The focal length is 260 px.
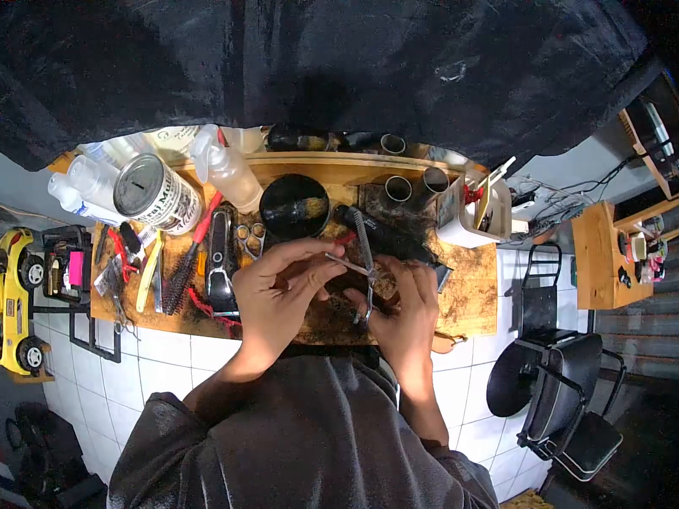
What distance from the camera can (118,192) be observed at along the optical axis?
0.24 metres

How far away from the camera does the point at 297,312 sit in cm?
22.0

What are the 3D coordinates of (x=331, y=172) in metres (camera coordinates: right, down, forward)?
(-0.011, -0.131, 0.404)

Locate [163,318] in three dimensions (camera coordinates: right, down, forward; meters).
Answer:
(-0.289, 0.107, 0.351)

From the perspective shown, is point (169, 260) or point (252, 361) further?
point (169, 260)

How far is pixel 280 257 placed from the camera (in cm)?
20.9

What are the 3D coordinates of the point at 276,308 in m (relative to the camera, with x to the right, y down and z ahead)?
(-0.052, 0.045, 0.209)

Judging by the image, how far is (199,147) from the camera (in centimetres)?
20.4

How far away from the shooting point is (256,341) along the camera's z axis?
21.5cm

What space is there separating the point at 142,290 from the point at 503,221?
1.925ft

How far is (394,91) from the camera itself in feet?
1.14

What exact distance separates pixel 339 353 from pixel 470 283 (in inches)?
9.66

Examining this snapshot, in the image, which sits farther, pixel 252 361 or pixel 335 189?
pixel 335 189

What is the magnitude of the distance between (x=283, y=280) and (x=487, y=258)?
1.185 feet

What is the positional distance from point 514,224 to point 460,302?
2.027 ft

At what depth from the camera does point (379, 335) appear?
0.27 meters

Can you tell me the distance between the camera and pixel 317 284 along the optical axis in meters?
0.22

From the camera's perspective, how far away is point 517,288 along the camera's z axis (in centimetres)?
129.9

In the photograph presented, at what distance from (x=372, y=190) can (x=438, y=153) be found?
0.13 m

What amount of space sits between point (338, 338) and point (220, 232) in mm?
234
